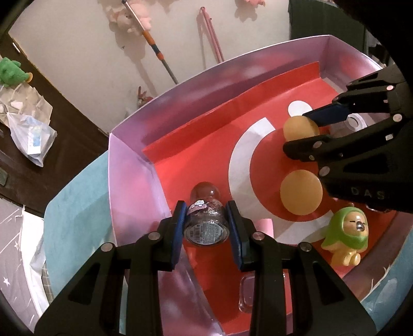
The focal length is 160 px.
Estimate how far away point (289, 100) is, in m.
0.161
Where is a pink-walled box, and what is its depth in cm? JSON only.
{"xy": [129, 165], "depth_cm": 14.3}
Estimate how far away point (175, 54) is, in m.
0.847
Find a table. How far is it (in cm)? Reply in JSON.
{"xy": [77, 207], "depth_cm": 20.8}
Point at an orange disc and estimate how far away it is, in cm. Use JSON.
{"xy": [300, 192], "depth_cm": 10.8}
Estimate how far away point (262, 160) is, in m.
0.147
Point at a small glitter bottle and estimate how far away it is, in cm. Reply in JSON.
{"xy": [207, 222], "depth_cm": 9.3}
